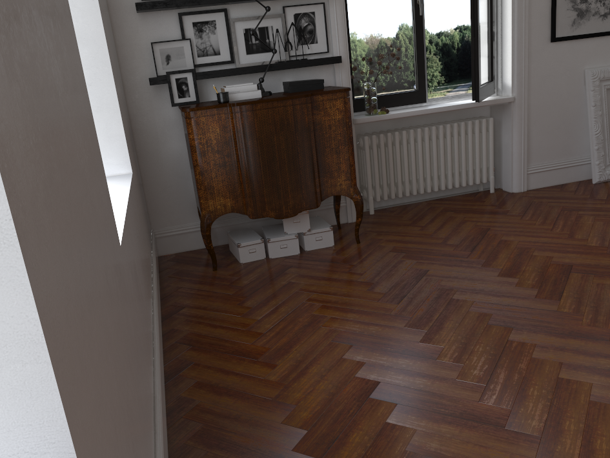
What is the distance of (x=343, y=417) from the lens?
2.39 meters

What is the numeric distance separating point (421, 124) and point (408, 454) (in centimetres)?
392

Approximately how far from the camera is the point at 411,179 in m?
5.38

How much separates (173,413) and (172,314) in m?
1.13

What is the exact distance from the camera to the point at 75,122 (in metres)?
1.50

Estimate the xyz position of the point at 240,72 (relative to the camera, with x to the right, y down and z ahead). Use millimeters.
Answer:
(-498, -1203, 4421)

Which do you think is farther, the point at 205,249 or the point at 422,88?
the point at 422,88

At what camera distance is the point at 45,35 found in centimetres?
128

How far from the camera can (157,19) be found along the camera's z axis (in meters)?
4.33

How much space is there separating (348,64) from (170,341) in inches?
110

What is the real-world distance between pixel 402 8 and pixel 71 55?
4004mm

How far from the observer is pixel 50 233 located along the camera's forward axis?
3.16 feet

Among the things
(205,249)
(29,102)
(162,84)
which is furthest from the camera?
(205,249)

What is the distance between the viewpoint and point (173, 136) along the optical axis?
4581 millimetres

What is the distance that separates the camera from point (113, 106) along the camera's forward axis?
3.46 metres

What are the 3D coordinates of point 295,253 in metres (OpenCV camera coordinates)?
(-0.08, 0.19, 4.45)

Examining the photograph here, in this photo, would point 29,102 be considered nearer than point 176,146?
Yes

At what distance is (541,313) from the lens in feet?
10.2

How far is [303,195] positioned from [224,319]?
122 centimetres

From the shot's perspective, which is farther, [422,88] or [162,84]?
[422,88]

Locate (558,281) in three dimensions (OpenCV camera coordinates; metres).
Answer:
(1.53, 0.32, 3.47)

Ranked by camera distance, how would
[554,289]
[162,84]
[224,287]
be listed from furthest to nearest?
[162,84] → [224,287] → [554,289]

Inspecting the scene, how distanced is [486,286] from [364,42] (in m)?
2.60
